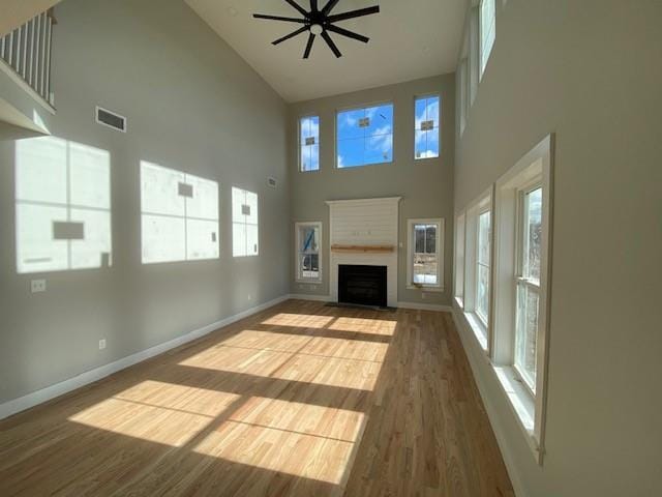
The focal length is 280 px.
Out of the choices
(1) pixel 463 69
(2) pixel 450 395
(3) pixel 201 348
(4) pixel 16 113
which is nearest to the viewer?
(4) pixel 16 113

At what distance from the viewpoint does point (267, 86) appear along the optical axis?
6.42m

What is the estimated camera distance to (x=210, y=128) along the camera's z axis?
4.69 meters

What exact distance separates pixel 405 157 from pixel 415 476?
5952 mm

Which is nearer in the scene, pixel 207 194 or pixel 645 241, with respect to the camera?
pixel 645 241

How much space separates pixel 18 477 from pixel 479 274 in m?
4.55

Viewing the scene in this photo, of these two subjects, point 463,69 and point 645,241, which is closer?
point 645,241

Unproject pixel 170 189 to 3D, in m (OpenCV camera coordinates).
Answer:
(-2.26, -0.82, 3.96)

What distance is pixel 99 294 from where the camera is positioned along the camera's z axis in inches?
123

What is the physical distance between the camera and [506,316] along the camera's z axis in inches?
91.1

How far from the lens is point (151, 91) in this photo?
3.71 m

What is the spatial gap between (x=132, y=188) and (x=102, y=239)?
28.0 inches

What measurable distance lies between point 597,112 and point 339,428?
8.11ft

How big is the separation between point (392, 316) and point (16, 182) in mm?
5561

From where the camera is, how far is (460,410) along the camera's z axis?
253 cm

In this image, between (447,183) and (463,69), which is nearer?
(463,69)

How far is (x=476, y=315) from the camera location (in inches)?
154

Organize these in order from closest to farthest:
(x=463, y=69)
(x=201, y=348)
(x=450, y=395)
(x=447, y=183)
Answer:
(x=450, y=395) < (x=201, y=348) < (x=463, y=69) < (x=447, y=183)

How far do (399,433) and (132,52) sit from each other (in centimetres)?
506

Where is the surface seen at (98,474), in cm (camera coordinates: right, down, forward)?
(-151, 147, 182)

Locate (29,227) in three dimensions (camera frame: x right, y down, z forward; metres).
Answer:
(-2.73, -0.19, 2.54)

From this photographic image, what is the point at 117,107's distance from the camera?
3287mm

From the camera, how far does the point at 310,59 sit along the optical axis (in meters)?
5.57
